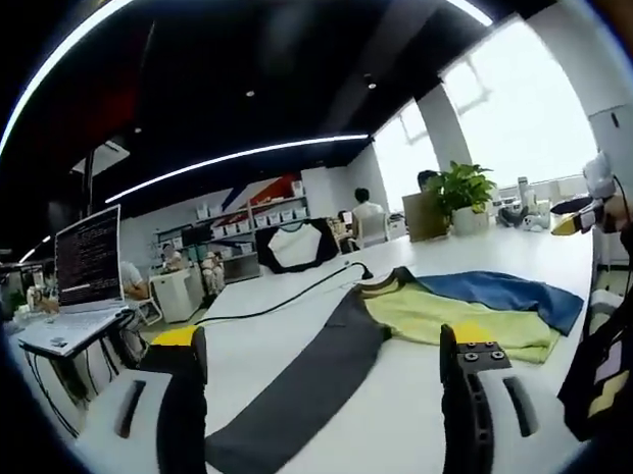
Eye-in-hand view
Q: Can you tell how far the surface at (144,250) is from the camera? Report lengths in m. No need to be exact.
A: 4.52 m
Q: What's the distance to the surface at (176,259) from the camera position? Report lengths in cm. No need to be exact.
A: 362 cm
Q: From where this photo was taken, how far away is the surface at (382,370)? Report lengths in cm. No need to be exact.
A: 22 cm
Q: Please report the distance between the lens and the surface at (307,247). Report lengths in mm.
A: 1282 mm
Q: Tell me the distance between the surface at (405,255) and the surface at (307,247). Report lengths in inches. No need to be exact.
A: 24 in
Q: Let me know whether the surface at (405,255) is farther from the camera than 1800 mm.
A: no
